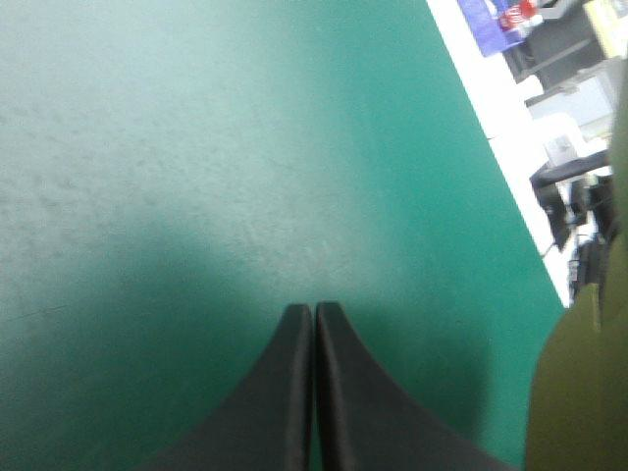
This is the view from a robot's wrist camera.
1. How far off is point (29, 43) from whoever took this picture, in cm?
approx. 28.8 centimeters
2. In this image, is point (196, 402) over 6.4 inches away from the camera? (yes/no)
yes
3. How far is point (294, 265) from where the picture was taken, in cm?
approx. 38.1 centimeters
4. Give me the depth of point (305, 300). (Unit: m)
approx. 0.376 meters
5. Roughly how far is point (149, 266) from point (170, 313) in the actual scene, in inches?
approx. 1.2 inches
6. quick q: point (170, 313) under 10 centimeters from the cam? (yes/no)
no
